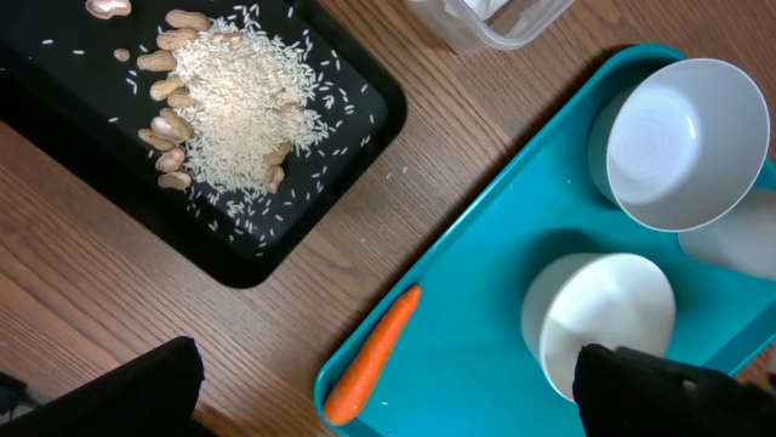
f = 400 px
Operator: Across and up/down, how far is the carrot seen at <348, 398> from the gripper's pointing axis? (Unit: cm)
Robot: 3.3 centimeters to the left / 20.1 centimeters down
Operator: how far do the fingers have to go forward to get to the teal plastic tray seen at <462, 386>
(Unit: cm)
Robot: 18.5 centimeters
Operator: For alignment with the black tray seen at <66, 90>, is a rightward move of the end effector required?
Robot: no
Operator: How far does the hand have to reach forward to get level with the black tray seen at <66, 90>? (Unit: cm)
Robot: 21.6 centimeters
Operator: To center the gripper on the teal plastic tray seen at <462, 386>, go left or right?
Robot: right
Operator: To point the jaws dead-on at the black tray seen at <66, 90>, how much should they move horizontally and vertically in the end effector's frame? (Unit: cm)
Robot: 22.8 centimeters to the left / 3.3 centimeters up
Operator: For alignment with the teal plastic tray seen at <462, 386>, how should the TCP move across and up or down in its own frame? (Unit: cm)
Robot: 6.8 centimeters to the right / 22.4 centimeters down
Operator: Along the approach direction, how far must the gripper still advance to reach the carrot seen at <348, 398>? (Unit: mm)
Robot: 153 millimeters
